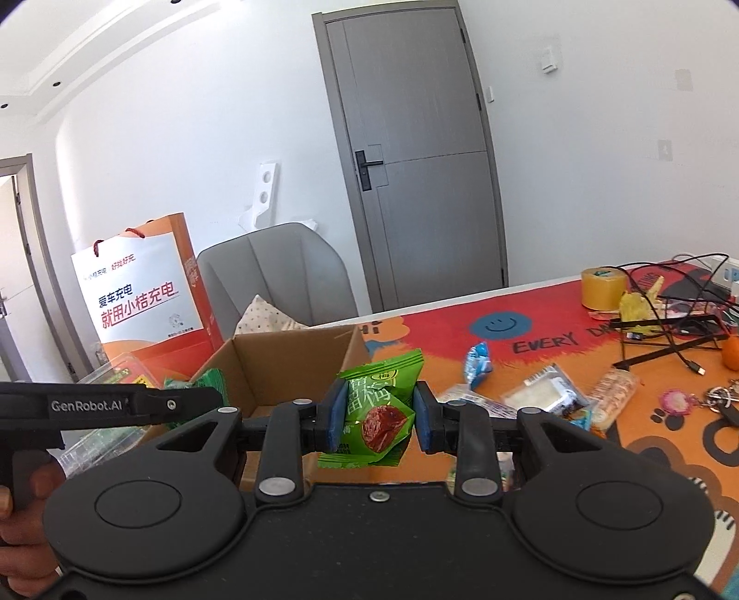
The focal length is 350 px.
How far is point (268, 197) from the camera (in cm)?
181.6
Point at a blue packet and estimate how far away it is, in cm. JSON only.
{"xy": [478, 362], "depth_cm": 36.8}
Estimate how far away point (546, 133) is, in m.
1.17
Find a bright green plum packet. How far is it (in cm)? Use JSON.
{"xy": [380, 405], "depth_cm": 12.1}
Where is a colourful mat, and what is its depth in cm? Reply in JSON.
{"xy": [554, 333], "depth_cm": 44.1}
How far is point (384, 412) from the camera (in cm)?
11.9
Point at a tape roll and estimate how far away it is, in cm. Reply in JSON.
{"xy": [602, 289], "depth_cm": 44.8}
